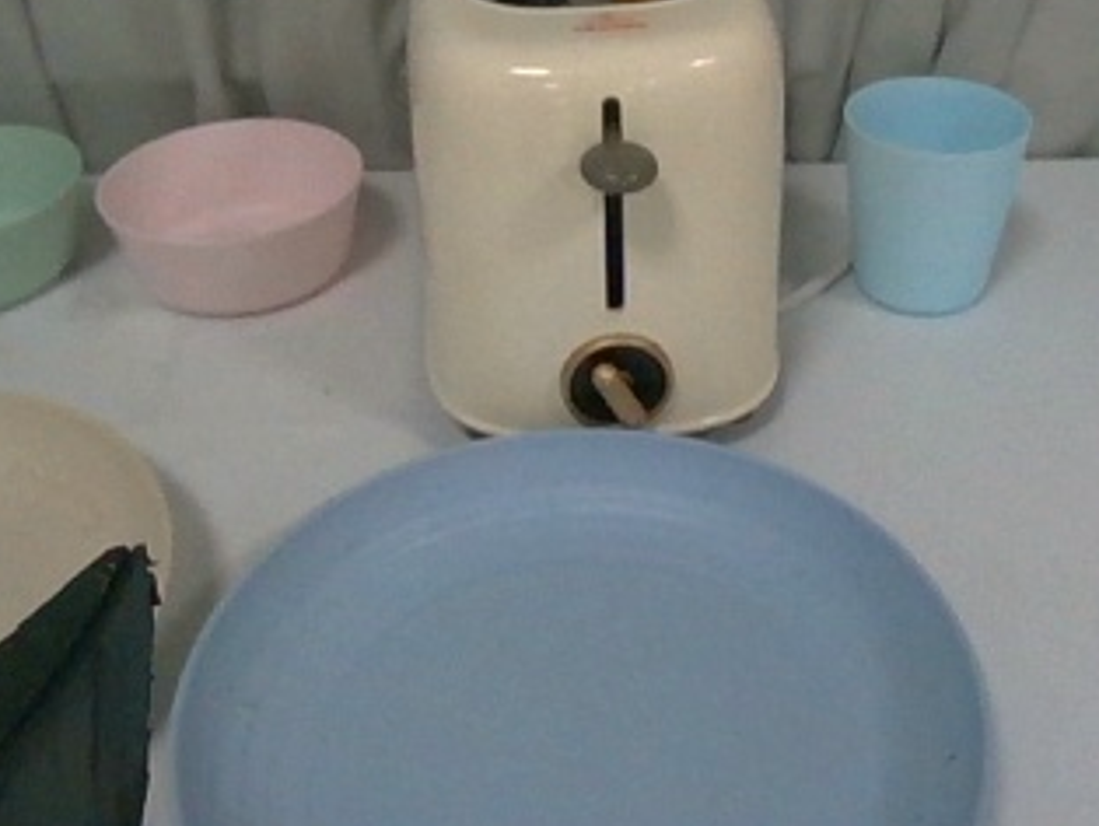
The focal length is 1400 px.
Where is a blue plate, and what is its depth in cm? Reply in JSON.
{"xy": [575, 750], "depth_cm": 40.6}
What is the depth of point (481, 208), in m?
0.471
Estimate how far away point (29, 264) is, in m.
0.628
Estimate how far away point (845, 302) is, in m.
0.620
